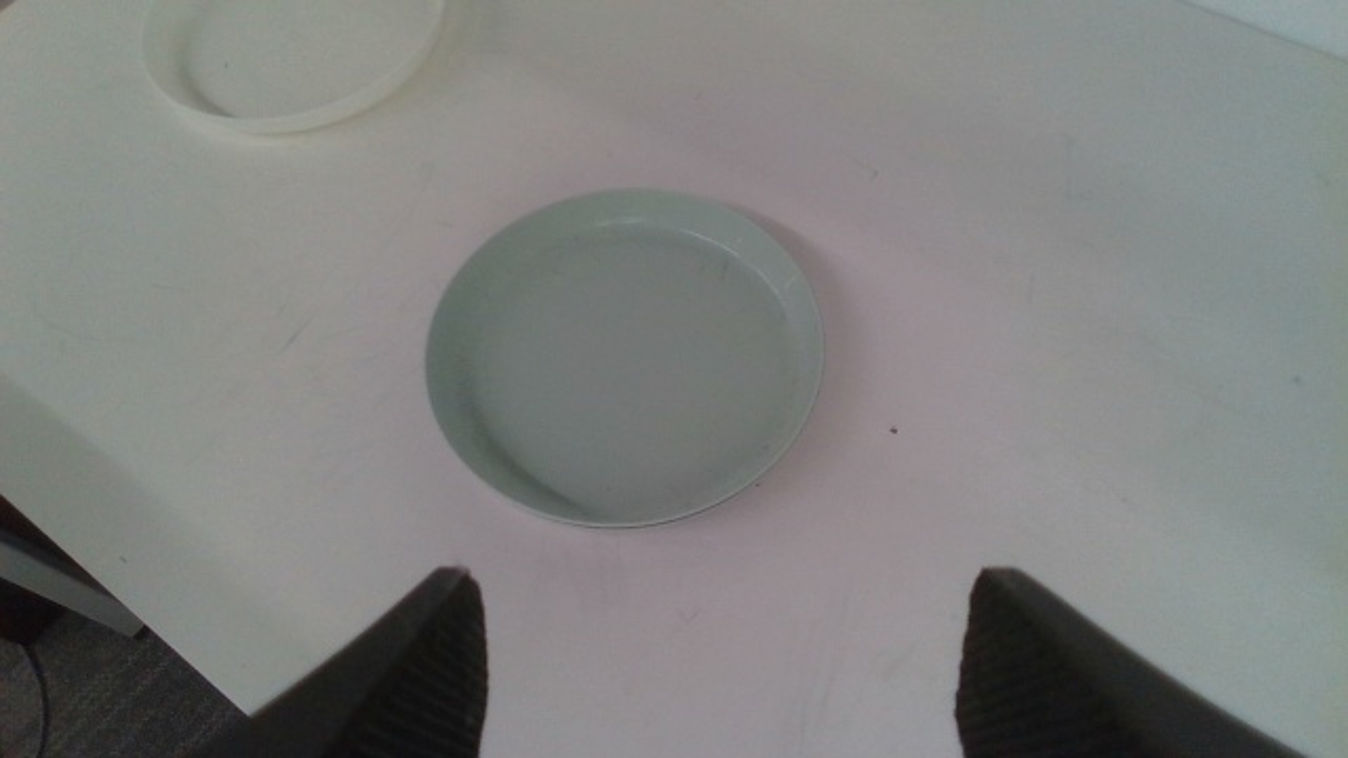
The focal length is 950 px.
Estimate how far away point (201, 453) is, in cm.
45.2
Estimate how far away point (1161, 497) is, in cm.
40.1
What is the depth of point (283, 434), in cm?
45.3
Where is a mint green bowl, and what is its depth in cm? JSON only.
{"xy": [624, 350], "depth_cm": 45.3}
